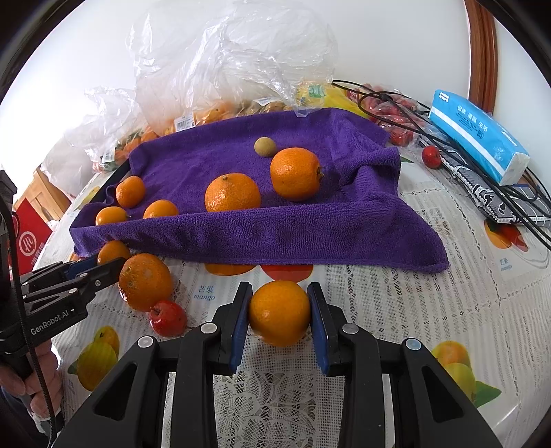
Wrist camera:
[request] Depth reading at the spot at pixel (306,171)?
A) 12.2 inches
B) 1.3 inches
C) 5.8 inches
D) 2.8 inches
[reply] C
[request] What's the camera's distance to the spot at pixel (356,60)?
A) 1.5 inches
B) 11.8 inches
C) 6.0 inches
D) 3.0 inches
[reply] B
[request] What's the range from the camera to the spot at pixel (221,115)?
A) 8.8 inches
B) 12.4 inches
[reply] B
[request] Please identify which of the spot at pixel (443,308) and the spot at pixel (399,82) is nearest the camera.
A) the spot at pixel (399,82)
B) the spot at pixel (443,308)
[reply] B
